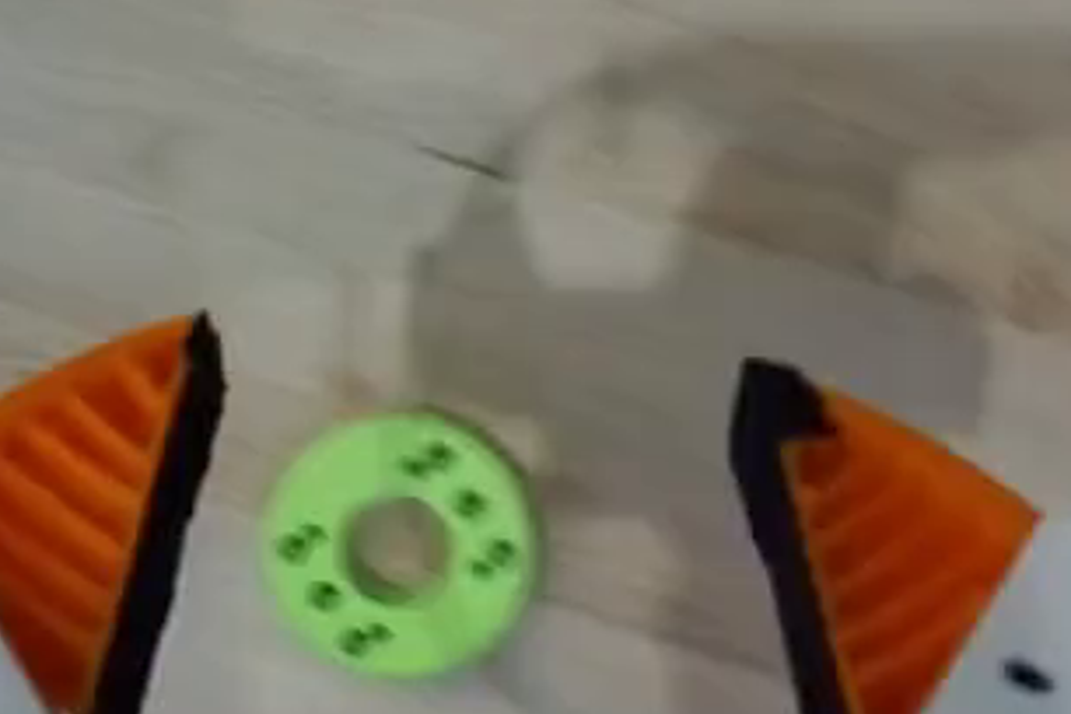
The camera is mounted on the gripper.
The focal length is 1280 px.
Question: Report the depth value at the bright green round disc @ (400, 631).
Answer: 418 mm.

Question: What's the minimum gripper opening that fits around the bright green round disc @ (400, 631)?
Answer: 90 mm.

